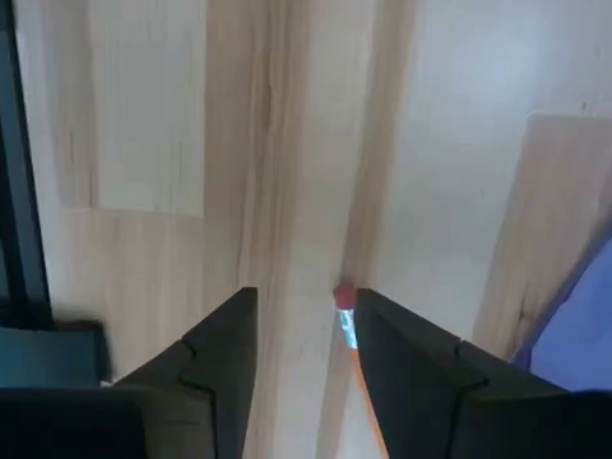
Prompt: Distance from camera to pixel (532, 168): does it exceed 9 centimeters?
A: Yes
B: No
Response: A

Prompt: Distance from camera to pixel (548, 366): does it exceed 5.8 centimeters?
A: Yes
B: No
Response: A

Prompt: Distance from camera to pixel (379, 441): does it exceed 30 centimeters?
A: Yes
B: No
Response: B

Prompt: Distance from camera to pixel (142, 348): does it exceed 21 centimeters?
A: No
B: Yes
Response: A

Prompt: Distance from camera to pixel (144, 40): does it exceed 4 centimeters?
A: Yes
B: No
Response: A

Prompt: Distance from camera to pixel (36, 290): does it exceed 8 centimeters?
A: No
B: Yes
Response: B

